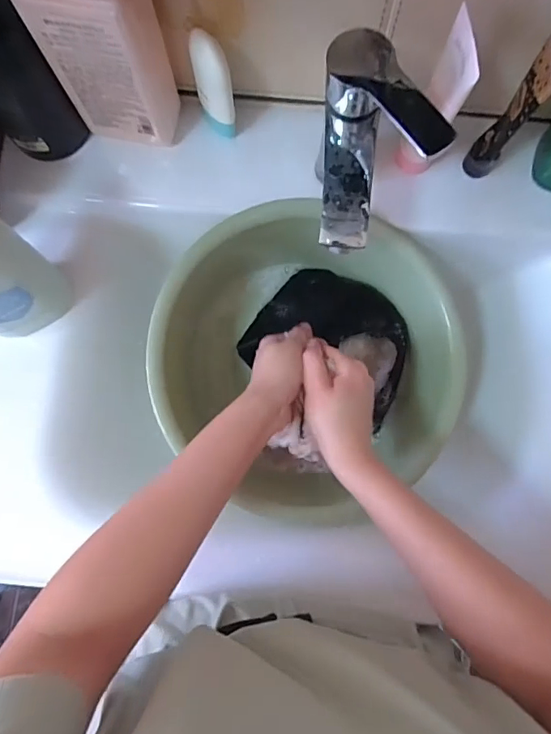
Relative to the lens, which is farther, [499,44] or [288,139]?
[288,139]

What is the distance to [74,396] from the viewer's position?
19.42 inches

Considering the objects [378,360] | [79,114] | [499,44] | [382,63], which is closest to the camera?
[382,63]

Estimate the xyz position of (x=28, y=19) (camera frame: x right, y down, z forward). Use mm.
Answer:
(-183, -259, 366)

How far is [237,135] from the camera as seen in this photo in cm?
51.2

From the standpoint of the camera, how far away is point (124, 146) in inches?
20.57

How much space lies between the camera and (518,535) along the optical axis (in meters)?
0.51

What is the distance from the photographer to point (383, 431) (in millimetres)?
564

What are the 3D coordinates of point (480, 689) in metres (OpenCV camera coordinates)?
(0.129, 0.204, 0.310)

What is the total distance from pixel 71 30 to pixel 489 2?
0.34 m

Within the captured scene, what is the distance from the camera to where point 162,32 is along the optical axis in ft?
1.39

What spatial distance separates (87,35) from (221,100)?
0.12 m

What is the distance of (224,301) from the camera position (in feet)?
1.95

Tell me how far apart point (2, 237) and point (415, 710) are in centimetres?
42.2

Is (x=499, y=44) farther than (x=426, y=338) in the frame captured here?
No

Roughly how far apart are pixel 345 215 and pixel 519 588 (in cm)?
29.7

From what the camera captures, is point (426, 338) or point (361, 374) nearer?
point (361, 374)

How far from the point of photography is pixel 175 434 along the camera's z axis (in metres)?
0.44

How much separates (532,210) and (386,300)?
6.81 inches

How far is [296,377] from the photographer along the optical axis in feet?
1.35

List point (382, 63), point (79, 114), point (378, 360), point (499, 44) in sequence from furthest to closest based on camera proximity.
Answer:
point (378, 360), point (79, 114), point (499, 44), point (382, 63)

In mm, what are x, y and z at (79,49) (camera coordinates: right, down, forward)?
(-156, -252, 392)

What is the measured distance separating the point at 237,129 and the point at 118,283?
7.96 inches
